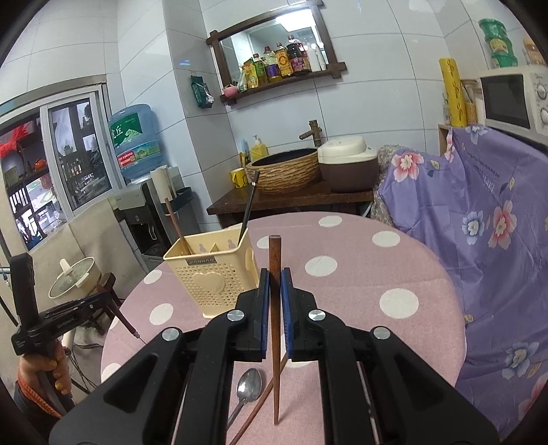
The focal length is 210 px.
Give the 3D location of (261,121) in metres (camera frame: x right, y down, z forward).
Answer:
(-0.082, -0.618, 1.198)

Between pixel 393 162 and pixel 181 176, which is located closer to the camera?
pixel 393 162

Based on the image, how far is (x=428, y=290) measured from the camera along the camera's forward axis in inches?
11.28

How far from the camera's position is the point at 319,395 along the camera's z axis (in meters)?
0.20

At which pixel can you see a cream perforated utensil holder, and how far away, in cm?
(212,270), 30.8 cm

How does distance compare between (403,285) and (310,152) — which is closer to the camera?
(403,285)

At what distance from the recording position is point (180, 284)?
497 mm

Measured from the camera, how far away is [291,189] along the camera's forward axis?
91.6cm

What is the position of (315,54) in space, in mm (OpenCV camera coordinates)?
(217, -878, 839)

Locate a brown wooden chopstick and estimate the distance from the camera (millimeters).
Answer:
(275, 274), 113 millimeters

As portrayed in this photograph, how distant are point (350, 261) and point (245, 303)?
38.7cm

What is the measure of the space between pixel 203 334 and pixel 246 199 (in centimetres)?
95.8

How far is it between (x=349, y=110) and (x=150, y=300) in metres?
1.24

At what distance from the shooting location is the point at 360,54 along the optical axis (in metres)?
0.81

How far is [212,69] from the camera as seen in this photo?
42.12 inches

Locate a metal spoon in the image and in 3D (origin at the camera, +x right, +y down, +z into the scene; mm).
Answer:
(249,389), at (-33, 224, 214)

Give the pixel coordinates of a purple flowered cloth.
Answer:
(480,223)

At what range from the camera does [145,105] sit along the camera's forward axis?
0.83 metres

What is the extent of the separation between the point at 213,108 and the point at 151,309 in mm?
1129

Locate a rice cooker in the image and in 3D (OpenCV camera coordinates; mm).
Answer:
[348,163], at (257, -203, 687)

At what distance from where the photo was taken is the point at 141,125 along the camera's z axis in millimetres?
835

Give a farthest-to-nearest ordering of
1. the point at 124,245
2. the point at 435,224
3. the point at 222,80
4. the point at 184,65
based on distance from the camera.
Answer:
the point at 222,80 → the point at 124,245 → the point at 184,65 → the point at 435,224
